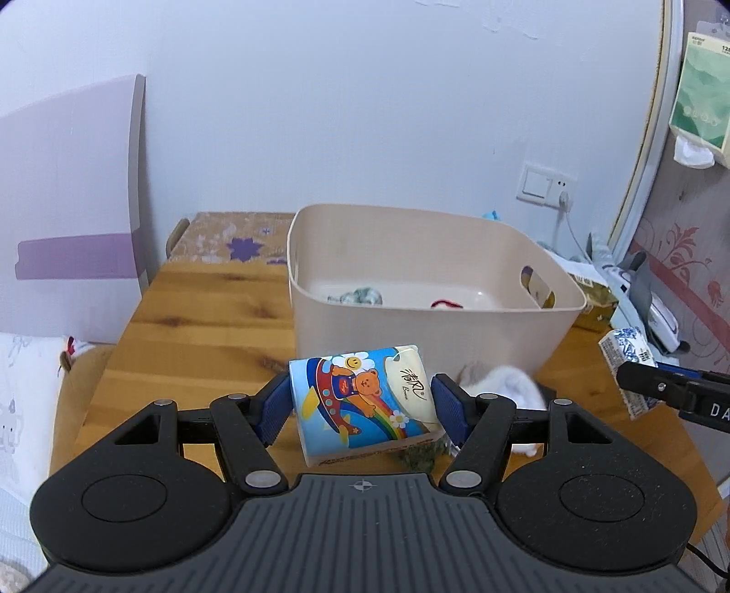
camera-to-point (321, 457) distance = 12.5cm.
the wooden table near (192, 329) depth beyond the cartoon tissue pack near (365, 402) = 22.5cm.
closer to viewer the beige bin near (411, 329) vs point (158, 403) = Point (158, 403).
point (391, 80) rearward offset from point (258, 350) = 17.5cm.
